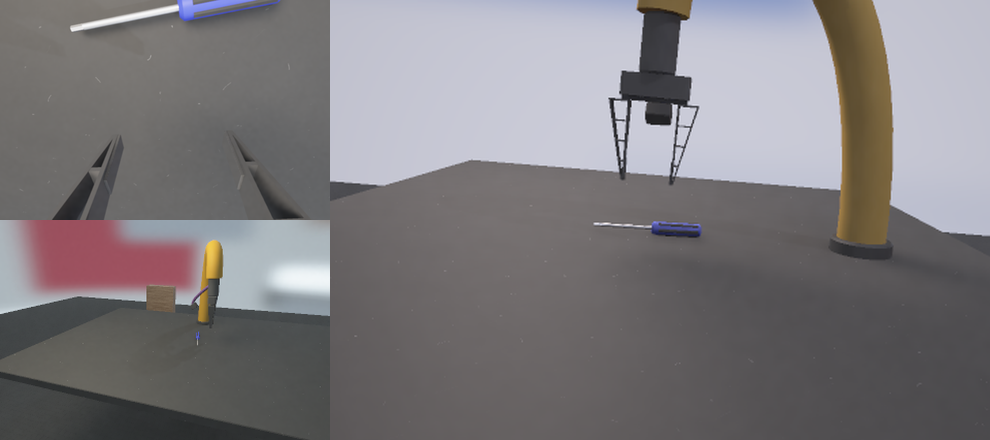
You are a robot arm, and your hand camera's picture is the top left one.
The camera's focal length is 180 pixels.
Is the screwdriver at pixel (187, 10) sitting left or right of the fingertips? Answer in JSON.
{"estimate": "right"}
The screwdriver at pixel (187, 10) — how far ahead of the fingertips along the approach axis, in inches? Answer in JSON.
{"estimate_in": 2.5}
